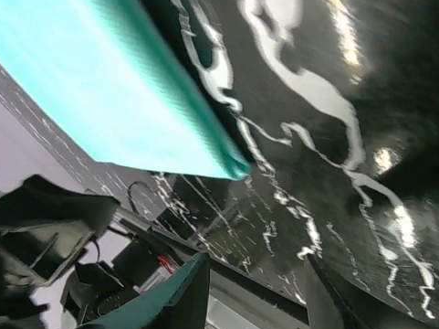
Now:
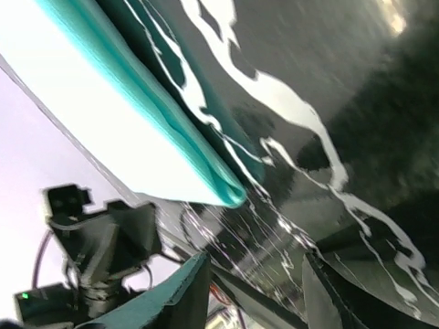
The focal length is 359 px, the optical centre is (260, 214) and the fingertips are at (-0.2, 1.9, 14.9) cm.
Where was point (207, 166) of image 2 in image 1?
[217, 144]
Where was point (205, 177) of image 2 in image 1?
[214, 154]
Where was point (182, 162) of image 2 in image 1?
[193, 136]
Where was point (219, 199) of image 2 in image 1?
[224, 174]
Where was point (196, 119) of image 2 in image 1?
[212, 98]
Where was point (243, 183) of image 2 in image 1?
[247, 159]
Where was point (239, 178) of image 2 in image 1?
[244, 154]
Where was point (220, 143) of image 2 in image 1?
[233, 122]
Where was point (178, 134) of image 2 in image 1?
[194, 112]
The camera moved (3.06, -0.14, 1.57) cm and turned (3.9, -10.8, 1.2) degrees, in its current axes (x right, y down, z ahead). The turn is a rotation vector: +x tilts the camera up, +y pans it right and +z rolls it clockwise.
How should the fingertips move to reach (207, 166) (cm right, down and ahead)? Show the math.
In image 1: (217, 144)
Lens distortion: small
Corrected for the turn = (217, 144) rotated by (-3.9, 10.8, -1.2) degrees = (284, 170)
Shift in x = 284 - 207 = 77 px
Pixels from centre = 284 - 260 = 24 px
Depth = (focal length * move right - pixels from centre * move ahead) / shift = (359 * 3.06 - 24 * 1.57) / 77 = (1098.54 - 37.68) / 77 = 1060.86 / 77 = 13.8 cm
Right of the camera = (x - centre x) * depth / focal length = (207 - 260) * 13.8 / 359 = -2.0 cm
Down from the camera = (y - centre y) * depth / focal length = (166 - 214) * 13.8 / 359 = -1.8 cm
Offset = (right, down, depth) - fingertips = (-2.0, -1.8, 13.8) - (-0.2, 1.9, 14.9) = (-1.8, -3.7, -1.1) cm
Would the fingertips close on that exact spot? no
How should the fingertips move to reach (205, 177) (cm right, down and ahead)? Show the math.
In image 1: (214, 154)
Lens distortion: small
Corrected for the turn = (214, 154) rotated by (-3.9, 10.8, -1.2) degrees = (281, 180)
Shift in x = 281 - 205 = 76 px
Pixels from centre = 281 - 260 = 21 px
Depth = (focal length * move right - pixels from centre * move ahead) / shift = (359 * 3.06 - 21 * 1.57) / 76 = (1098.54 - 32.97) / 76 = 1065.57 / 76 = 14.0 cm
Right of the camera = (x - centre x) * depth / focal length = (205 - 260) * 14.0 / 359 = -2.1 cm
Down from the camera = (y - centre y) * depth / focal length = (177 - 214) * 14.0 / 359 = -1.4 cm
Offset = (right, down, depth) - fingertips = (-2.1, -1.4, 14.0) - (-0.2, 1.9, 14.9) = (-1.9, -3.3, -0.9) cm
Would the fingertips close on that exact spot? no
